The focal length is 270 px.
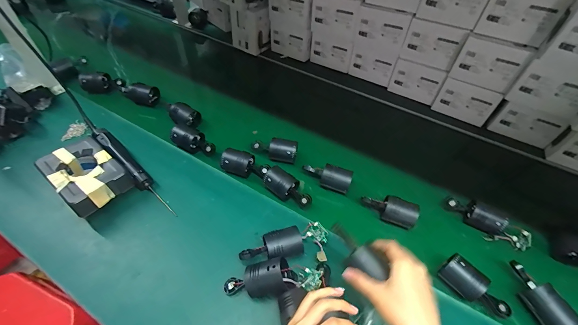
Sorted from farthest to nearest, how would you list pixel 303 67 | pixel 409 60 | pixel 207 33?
pixel 207 33 → pixel 303 67 → pixel 409 60

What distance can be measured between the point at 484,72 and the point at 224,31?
937 millimetres

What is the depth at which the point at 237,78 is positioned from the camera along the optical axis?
1185mm

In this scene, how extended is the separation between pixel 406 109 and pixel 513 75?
0.983 feet

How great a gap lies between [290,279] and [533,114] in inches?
30.86

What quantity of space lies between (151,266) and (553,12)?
103.4cm

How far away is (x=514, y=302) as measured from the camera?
0.503m

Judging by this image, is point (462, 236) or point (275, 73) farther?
point (275, 73)

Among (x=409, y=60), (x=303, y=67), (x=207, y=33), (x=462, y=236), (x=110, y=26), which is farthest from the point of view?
(x=110, y=26)

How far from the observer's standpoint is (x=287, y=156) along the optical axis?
0.667m

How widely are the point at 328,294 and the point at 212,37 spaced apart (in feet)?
3.877

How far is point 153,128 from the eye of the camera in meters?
0.901

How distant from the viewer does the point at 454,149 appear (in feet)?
3.032

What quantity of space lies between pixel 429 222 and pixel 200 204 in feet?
1.743

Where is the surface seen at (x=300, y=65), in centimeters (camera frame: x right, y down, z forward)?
(4.2, -36.3, 101.6)

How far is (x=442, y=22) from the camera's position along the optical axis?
2.409 feet

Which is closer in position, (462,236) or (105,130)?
(462,236)

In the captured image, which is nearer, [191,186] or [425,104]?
[191,186]

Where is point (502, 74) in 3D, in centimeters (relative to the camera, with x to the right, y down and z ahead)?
(55.2, -22.7, 70.0)

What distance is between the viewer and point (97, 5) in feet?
4.998

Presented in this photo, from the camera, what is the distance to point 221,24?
3.864 ft

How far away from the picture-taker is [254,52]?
1.037 meters

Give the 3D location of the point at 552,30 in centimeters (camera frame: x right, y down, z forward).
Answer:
(60.8, -30.4, 62.3)
